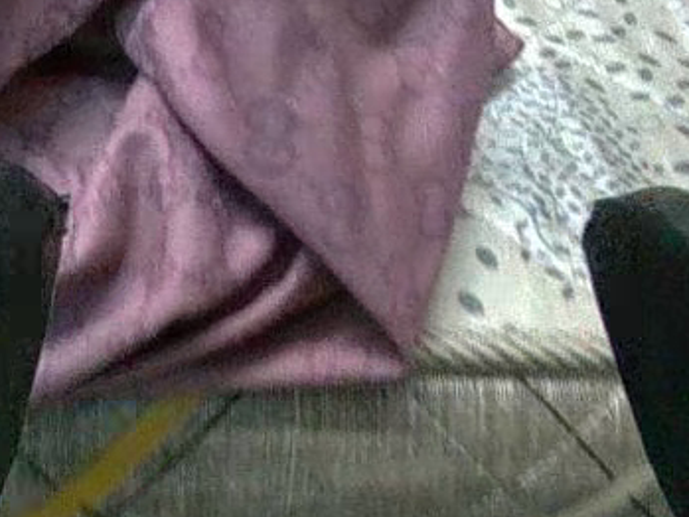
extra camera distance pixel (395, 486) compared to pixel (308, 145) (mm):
46
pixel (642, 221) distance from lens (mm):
92
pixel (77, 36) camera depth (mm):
189
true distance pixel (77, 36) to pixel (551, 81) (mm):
181
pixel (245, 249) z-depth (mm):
179
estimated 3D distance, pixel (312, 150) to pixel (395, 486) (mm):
97
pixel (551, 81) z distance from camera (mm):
302
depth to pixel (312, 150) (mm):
178
